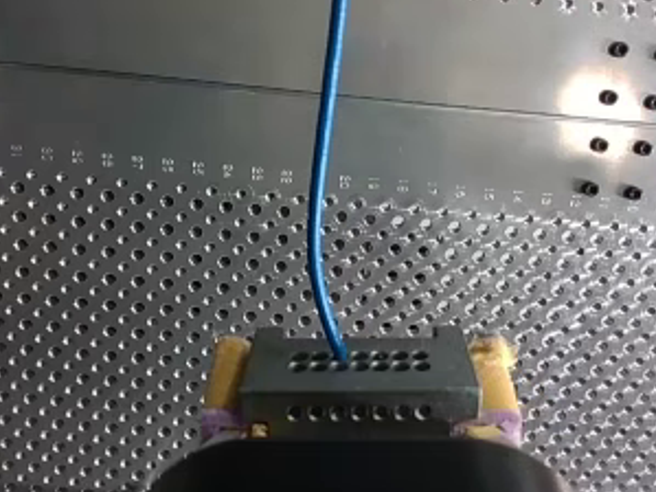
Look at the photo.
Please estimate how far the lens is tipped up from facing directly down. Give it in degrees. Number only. 17
